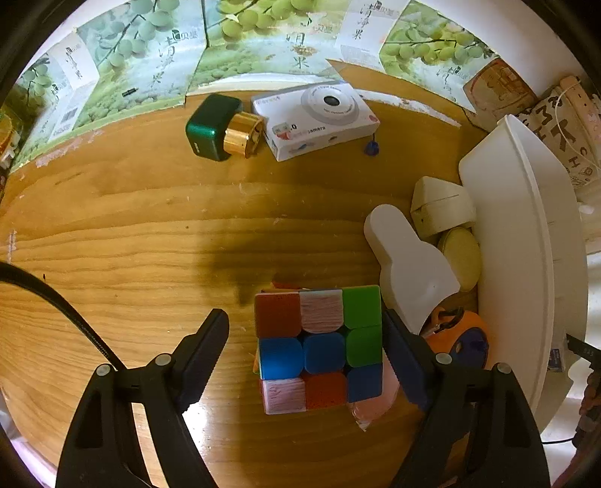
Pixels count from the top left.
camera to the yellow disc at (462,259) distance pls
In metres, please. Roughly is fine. 0.15 m
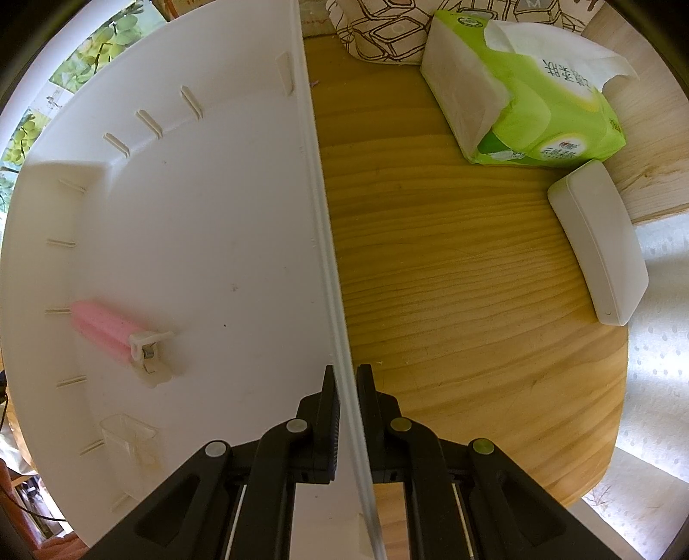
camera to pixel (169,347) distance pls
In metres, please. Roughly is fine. 0.15 m
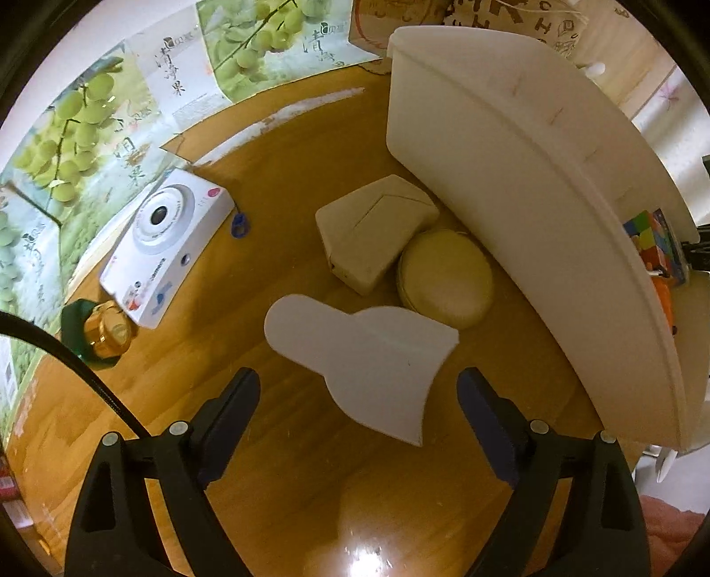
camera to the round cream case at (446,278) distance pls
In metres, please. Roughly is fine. 0.13 m
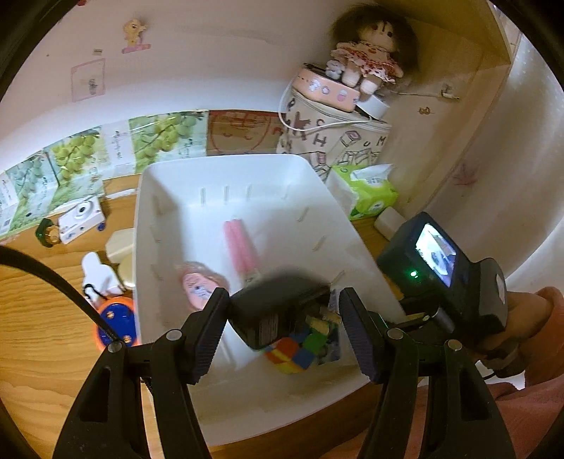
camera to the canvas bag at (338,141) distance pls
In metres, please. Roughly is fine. 0.35 m
